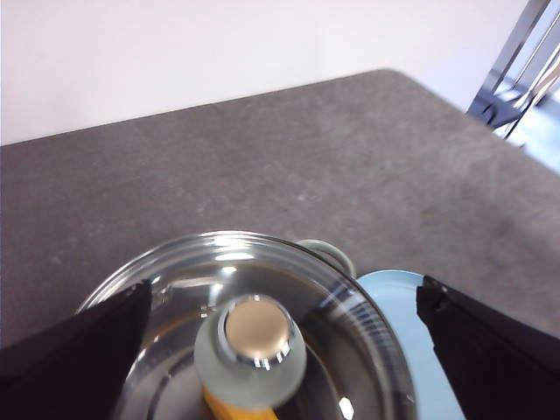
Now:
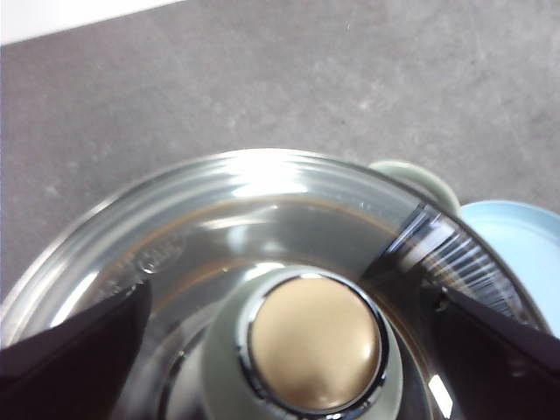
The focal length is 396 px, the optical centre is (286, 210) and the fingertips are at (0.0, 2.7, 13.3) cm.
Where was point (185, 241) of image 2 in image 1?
[172, 292]
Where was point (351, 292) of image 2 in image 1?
[277, 307]
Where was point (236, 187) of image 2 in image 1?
[207, 256]
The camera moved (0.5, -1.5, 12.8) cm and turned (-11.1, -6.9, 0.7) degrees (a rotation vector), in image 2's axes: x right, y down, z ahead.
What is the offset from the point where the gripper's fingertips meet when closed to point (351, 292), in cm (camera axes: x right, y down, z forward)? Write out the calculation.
In image 1: (277, 307)
Lens distortion: small
Corrected for the turn = (277, 307) rotated by (11.1, 6.9, -0.7) degrees = (325, 228)
Shift in y = 228 − 292 = -64 px
Pixels from centre = 228 − 210 = 18 px
Depth = (focal length × move down − pixels from centre × move ahead) ÷ shift = (396 × (-1.5) − 18 × 12.8) ÷ (-64) = (-594 − 230.4) ÷ (-64) = -824.4 ÷ (-64) = 12.9 cm
Right of the camera = (x − centre x) × depth ÷ focal length = (351 − 286) × 12.9 ÷ 396 = 2.1 cm
Down from the camera = (y − centre y) × depth ÷ focal length = (292 − 210) × 12.9 ÷ 396 = 2.7 cm
Offset = (right, down, depth) − fingertips = (2.1, 2.7, 12.9) − (0.0, 2.7, 13.3) = (2.1, 0.0, -0.4) cm
Between the fingers? maybe
